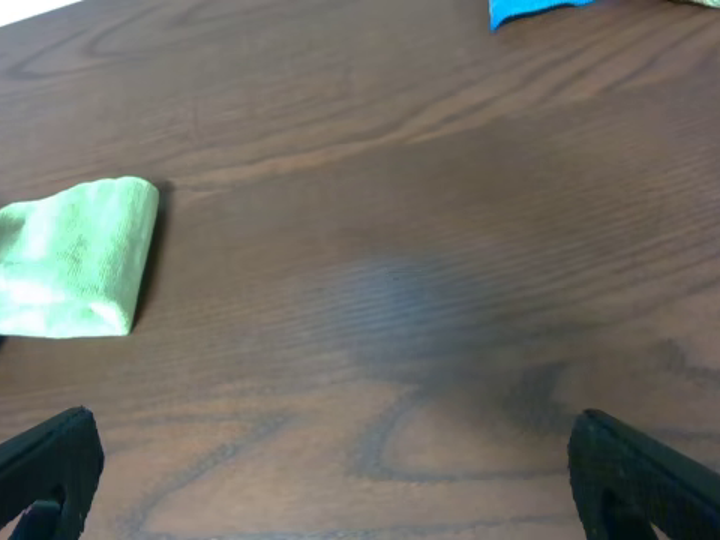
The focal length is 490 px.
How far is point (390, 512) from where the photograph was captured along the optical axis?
0.822ft

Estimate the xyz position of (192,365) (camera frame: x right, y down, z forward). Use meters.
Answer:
(-0.107, 0.061, 0.306)

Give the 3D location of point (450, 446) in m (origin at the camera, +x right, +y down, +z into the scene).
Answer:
(0.048, 0.093, 0.261)

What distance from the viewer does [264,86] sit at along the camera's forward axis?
1.374 feet

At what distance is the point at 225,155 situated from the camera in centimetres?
38.7

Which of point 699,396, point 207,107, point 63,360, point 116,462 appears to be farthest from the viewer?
point 207,107

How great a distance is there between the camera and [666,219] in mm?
303

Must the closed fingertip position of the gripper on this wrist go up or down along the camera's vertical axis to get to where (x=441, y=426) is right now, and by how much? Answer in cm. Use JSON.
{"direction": "down", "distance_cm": 5.0}

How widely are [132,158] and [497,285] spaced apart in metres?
0.315

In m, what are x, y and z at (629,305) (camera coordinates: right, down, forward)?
(0.150, 0.020, 0.282)

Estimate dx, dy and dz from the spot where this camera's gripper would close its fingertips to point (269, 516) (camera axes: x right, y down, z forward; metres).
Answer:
(-0.042, 0.098, 0.163)

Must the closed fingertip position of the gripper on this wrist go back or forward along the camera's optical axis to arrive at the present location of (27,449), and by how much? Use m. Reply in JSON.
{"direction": "back", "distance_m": 0.023}

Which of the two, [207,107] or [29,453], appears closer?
[29,453]

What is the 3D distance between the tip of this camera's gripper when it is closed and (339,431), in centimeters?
18.7

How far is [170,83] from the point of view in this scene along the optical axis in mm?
444

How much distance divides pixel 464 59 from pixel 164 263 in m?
0.283

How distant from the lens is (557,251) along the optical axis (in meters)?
0.304

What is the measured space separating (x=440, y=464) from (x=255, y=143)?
10.76 inches

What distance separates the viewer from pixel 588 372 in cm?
26.9

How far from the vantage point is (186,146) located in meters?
0.400

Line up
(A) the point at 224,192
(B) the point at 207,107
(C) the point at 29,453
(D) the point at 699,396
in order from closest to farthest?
(C) the point at 29,453 → (D) the point at 699,396 → (A) the point at 224,192 → (B) the point at 207,107

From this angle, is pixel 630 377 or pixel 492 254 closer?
pixel 630 377

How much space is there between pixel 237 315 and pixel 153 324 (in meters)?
0.061

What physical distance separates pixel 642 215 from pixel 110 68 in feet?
1.594

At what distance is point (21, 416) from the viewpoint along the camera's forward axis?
30.6 cm

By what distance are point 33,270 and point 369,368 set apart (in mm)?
228

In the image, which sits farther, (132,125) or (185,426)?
(132,125)
